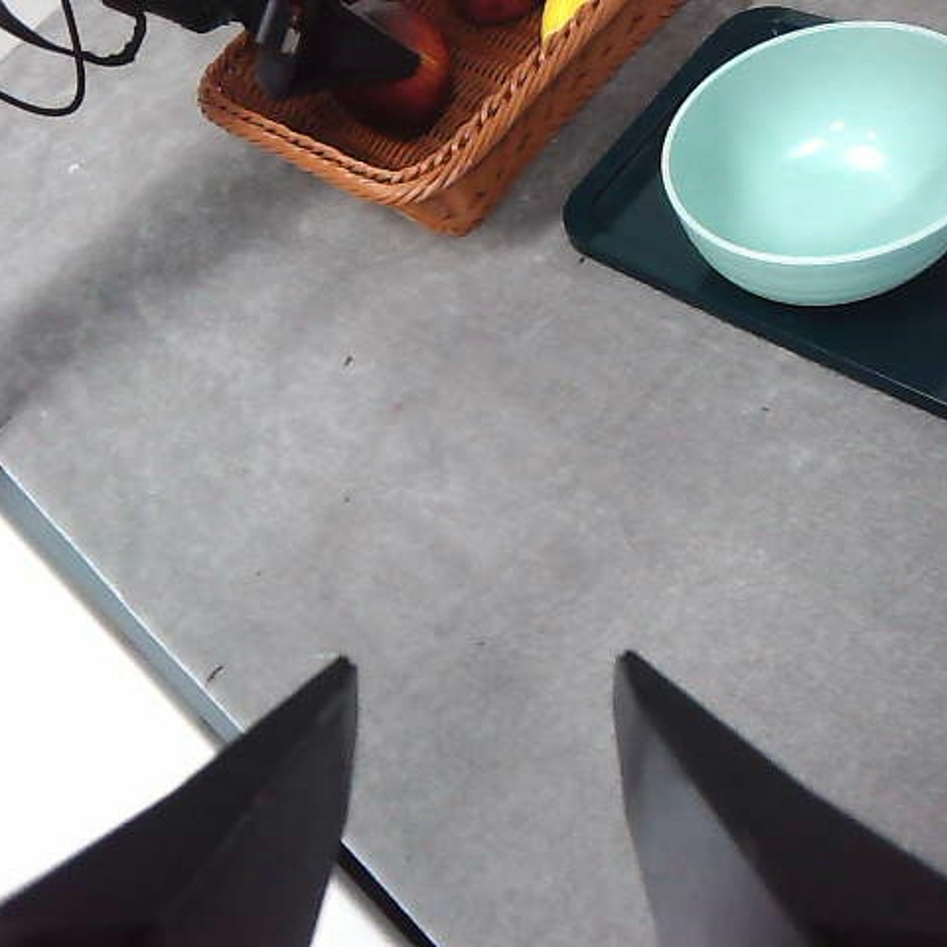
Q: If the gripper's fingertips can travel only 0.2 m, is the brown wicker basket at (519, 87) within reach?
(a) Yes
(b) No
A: b
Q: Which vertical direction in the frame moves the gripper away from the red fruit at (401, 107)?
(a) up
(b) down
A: b
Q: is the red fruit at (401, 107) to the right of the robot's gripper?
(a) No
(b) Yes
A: a
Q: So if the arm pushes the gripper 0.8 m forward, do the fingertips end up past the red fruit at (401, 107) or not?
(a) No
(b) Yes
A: b
